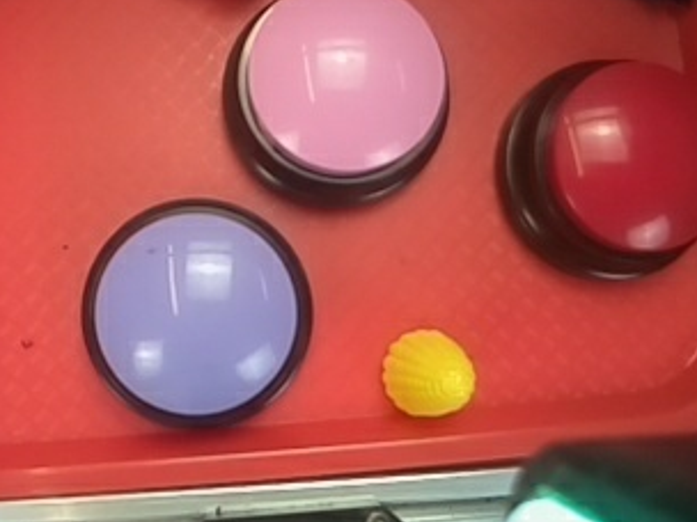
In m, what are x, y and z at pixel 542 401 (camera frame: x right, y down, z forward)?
(0.077, 0.056, 0.311)

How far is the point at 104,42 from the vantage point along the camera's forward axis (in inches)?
11.85

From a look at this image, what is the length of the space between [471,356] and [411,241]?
51 mm

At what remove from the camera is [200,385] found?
0.263 m

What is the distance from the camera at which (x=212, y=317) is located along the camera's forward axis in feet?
0.871

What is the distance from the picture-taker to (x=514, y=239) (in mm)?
314

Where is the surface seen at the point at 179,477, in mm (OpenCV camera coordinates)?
(-62, 82, 277)

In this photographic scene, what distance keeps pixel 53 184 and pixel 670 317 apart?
0.836 ft

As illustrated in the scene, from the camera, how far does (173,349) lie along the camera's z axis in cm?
26.2

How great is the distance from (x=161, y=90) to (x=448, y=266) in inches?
5.33

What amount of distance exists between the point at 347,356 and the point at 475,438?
0.058m

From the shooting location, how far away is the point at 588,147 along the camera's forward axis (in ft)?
0.936

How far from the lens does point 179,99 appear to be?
303 millimetres

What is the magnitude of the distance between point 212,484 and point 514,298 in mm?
140

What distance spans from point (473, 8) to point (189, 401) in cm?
19.5

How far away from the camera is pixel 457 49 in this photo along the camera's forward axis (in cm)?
31.7

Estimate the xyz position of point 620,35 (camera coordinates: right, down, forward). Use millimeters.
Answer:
(111, -92, 325)

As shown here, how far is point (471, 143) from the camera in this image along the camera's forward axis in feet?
1.031
